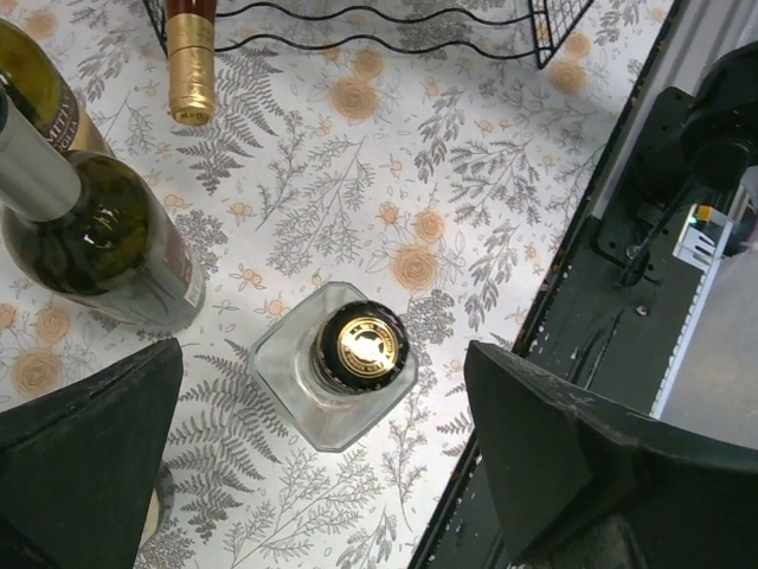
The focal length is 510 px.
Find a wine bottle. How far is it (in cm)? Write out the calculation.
Location: (181, 26)
Opposite edges: (169, 62), (213, 62)
Span in the image = 213 − 169 = 44 px
Actual span ≈ 2.7 cm
Depth = focal length × actual span / span in the image = 510 × 2.7 / 44 = 31.3 cm
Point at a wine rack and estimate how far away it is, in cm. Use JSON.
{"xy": [513, 29], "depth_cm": 51.6}
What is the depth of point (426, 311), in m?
0.45
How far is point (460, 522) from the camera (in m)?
0.41
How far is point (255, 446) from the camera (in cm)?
41.1
